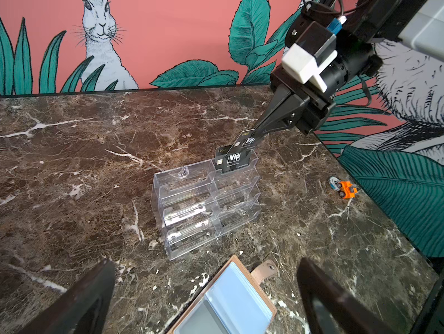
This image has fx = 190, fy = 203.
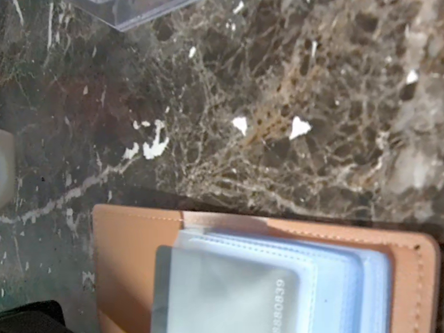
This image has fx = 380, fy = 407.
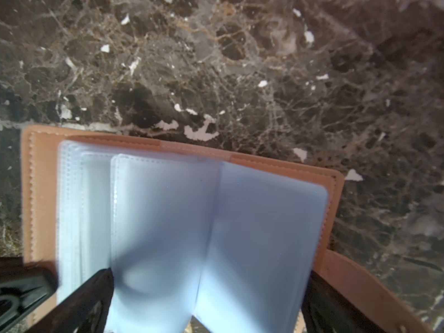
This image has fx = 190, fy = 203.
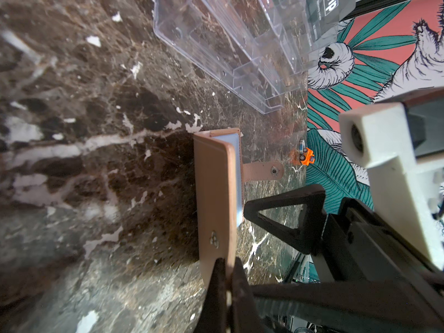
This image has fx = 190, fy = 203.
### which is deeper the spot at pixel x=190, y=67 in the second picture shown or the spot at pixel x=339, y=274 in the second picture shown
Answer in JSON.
{"value": "spot at pixel x=190, y=67 in the second picture shown"}

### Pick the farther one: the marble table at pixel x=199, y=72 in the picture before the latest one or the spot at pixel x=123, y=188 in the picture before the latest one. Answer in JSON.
{"value": "marble table at pixel x=199, y=72 in the picture before the latest one"}

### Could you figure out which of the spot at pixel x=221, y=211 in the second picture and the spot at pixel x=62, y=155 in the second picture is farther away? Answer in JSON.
{"value": "spot at pixel x=62, y=155 in the second picture"}

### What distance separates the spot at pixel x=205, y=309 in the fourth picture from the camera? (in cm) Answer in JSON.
{"value_cm": 6.5}

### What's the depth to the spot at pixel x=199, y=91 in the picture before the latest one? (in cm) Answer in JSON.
{"value_cm": 11.0}

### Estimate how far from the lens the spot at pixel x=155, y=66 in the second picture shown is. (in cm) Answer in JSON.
{"value_cm": 19.2}

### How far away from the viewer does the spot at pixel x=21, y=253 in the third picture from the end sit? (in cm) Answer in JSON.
{"value_cm": 34.0}

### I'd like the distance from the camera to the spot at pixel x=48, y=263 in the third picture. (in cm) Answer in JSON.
{"value_cm": 8.1}

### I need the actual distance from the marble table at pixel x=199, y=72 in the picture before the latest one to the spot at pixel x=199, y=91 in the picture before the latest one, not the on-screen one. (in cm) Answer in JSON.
{"value_cm": 1.0}

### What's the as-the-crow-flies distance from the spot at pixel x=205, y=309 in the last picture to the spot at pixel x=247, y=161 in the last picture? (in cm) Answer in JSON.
{"value_cm": 18.8}

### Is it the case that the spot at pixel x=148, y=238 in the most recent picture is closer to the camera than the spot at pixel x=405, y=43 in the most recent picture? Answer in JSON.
{"value": true}

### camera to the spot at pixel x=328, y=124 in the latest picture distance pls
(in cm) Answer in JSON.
{"value_cm": 65.1}

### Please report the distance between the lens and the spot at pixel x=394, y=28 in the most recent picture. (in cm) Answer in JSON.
{"value_cm": 55.6}

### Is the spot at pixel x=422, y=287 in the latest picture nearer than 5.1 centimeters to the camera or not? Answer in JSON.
{"value": false}

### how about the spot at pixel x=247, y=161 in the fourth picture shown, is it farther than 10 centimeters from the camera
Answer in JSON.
{"value": true}

